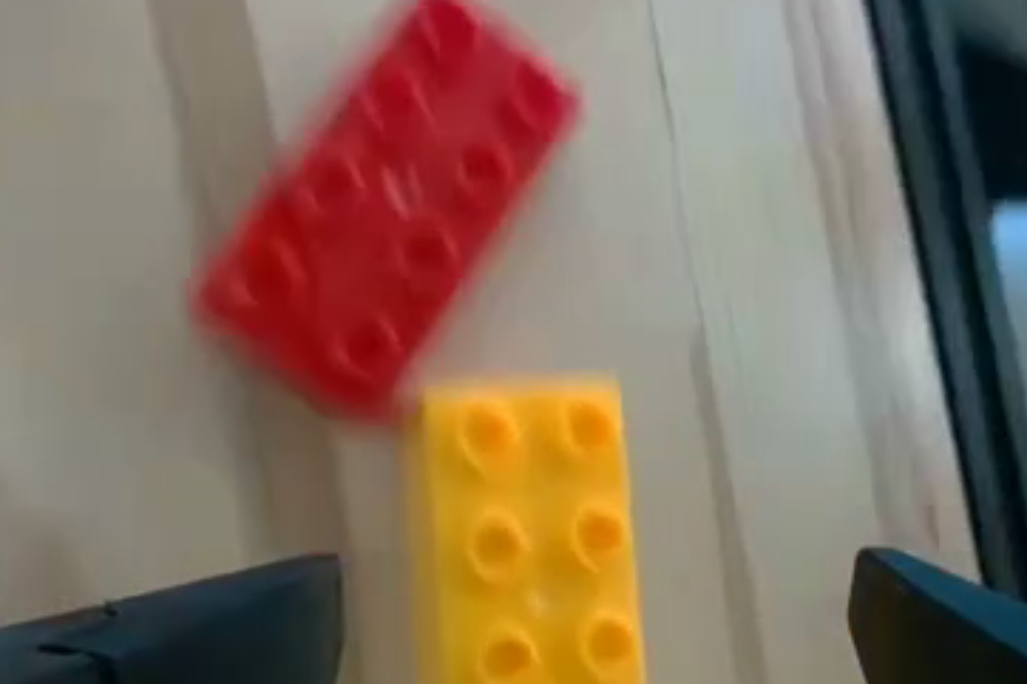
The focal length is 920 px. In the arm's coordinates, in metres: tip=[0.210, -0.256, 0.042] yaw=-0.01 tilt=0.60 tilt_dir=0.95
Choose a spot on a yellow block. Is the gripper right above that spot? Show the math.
Yellow block: at (529, 594)
Where the gripper would land: (530, 588)
Offset right in the image ≈ 0.000 m
Offset up in the image ≈ -0.001 m
Image right, in the arm's axes = (cos(yaw), sin(yaw)) = (cos(-0.01), sin(-0.01)) = (1.000, -0.010)
Image up, in the arm's axes = (-sin(yaw), cos(yaw)) = (0.010, 1.000)
Move = offset right · image right + offset up · image up = 0.000 · (1.000, -0.010) + (-0.001) · (0.010, 1.000) = (0.000, -0.001) m
Goal = tip + move = (0.210, -0.256) + (0.000, -0.001) = (0.210, -0.257) m
Length of the move = √(0.000² + (-0.001)²) = 0.001 m
Lined up (within 0.02 m)? 0.001 < 0.02, so yes
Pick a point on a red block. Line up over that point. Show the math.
Red block: at (333, 279)
Where the gripper would land: (530, 588)
Offset right in the image ≈ -0.028 m
Offset up in the image ≈ 0.043 m
Image right, in the arm's axes = (cos(yaw), sin(yaw)) = (cos(-0.01), sin(-0.01)) = (1.000, -0.010)
Image up, in the arm's axes = (-sin(yaw), cos(yaw)) = (0.010, 1.000)
Move = offset right · image right + offset up · image up = -0.028 · (1.000, -0.010) + 0.043 · (0.010, 1.000) = (-0.028, 0.043) m
Goal = tip + move = (0.210, -0.256) + (-0.028, 0.043) = (0.182, -0.213) m
Length of the move = √((-0.028)² + 0.043²) = 0.051 m
Lined up before the move (within 0.02 m)? 0.051 ≥ 0.02, so no
